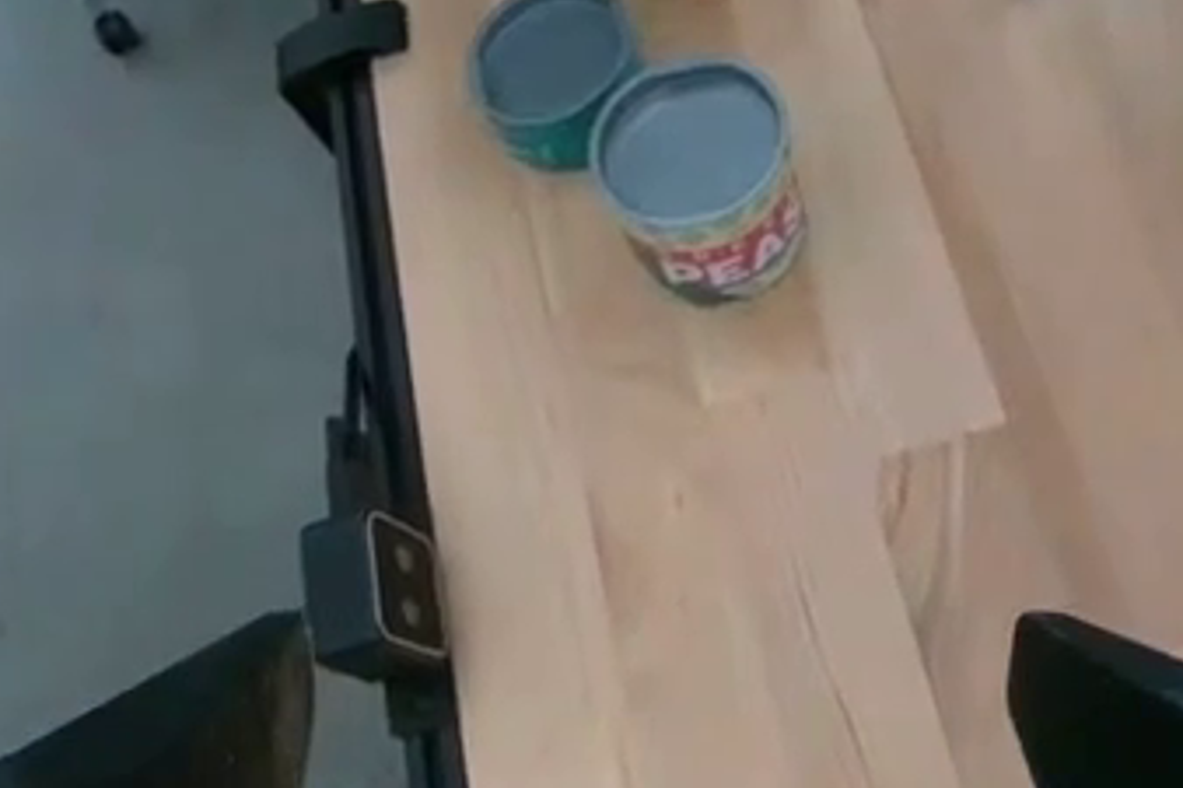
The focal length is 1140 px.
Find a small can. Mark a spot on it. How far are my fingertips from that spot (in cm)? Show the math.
Where the fingertips would meet: at (683, 656), depth ≈ 10.9 cm
Small can: at (694, 131), depth ≈ 36.4 cm
Ahead = object depth - fingertip depth = 36.4 - 10.9 = 25.5 cm
Right of the fingertips ≈ 2.9 cm
Down from the fingertips ≈ -12.5 cm
Straight-line distance = sqrt(ahead^2 + right^2 + down^2) = sqrt(25.5^2 + 2.9^2 + (-12.5)^2) = 28.5 cm
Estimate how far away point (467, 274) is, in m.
0.435
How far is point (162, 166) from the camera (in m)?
1.668
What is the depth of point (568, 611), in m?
0.377
